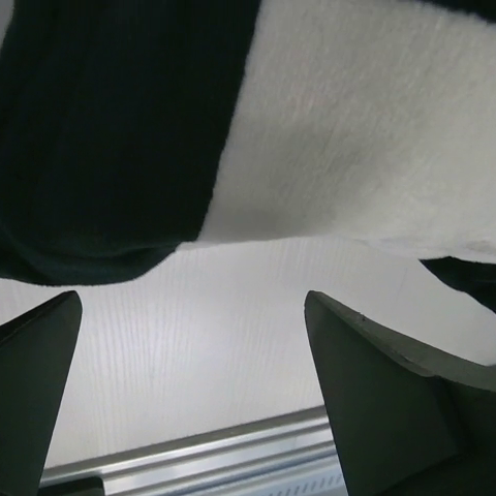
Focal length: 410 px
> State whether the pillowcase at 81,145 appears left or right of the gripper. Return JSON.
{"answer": "left"}
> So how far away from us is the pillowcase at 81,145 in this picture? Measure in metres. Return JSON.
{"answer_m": 0.088}
